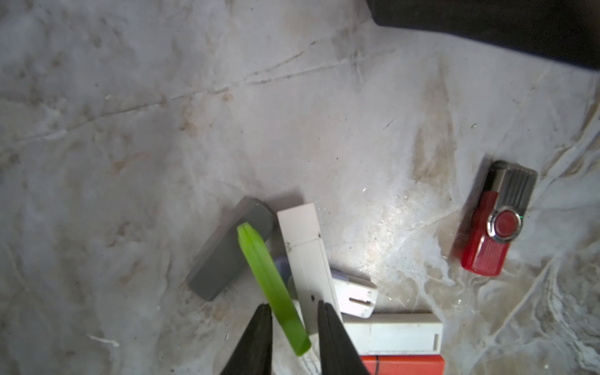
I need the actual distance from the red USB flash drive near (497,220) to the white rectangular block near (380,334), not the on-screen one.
7.8 cm
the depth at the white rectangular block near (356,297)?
10.4 cm
